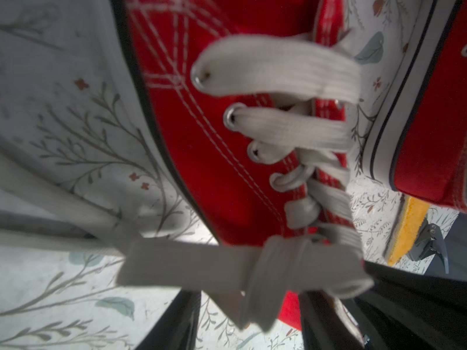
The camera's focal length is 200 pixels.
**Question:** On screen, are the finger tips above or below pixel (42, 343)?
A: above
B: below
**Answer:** A: above

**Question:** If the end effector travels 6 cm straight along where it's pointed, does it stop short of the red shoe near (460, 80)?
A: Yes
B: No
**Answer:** A: Yes

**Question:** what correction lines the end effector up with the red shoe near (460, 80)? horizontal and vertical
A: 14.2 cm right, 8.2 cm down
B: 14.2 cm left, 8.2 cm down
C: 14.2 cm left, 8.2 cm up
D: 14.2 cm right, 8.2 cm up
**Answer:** D: 14.2 cm right, 8.2 cm up

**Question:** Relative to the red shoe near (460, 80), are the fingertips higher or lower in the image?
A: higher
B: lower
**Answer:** B: lower

